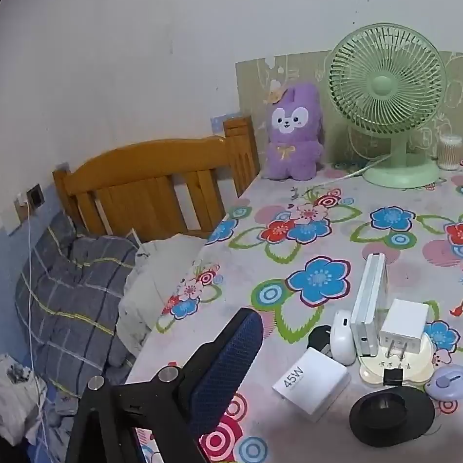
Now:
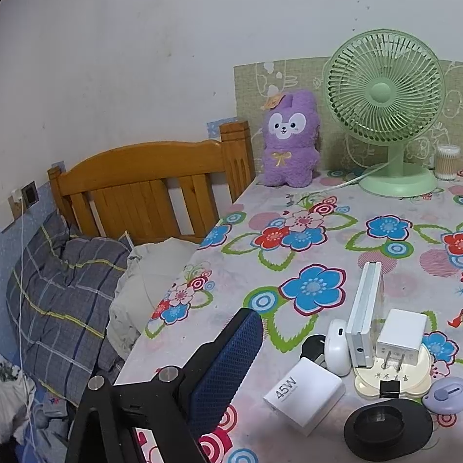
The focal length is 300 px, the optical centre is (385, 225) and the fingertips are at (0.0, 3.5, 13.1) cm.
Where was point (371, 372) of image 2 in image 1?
[375, 360]
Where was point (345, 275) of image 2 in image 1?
[349, 266]
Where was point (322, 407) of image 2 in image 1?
[329, 395]
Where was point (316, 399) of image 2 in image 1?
[323, 388]
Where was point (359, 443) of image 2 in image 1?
[364, 429]
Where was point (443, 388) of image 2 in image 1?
[444, 375]
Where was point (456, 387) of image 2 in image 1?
[457, 374]
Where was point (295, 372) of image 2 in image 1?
[302, 362]
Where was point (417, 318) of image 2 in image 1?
[419, 308]
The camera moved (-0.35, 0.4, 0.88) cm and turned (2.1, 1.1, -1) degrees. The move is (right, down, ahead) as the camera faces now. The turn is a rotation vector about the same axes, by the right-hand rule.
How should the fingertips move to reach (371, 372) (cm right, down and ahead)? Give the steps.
In image 1: (375, 360)
Lens distortion: too large to triangulate
Estimated depth ≈ 24.8 cm
Right of the camera ≈ -1.3 cm
Down from the camera ≈ 13.2 cm
Offset = (right, down, depth) - fingertips = (-1.3, 13.2, 24.8) - (0.0, 3.5, 13.1) = (-1.3, 9.7, 11.7) cm
Is that point where the fingertips would close? no
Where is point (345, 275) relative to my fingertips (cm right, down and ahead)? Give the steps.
In image 1: (349, 266)
Lens distortion: small
With the camera's turn undone = (349, 266) rotated by (-2.1, -1.1, 1) degrees = (342, 277)
Shift in x = 342 - 345 = -3 px, too small to triangulate
Estimated depth ≈ 38.3 cm
Right of the camera = (x - centre x) × depth / focal length = (345 - 385) × 38.3 / 300 = -5.1 cm
Down from the camera = (y - centre y) × depth / focal length = (275 - 225) × 38.3 / 300 = 6.4 cm
Offset = (right, down, depth) - fingertips = (-5.1, 6.4, 38.3) - (0.0, 3.5, 13.1) = (-5.1, 2.9, 25.2) cm
Is that point where the fingertips would close? no
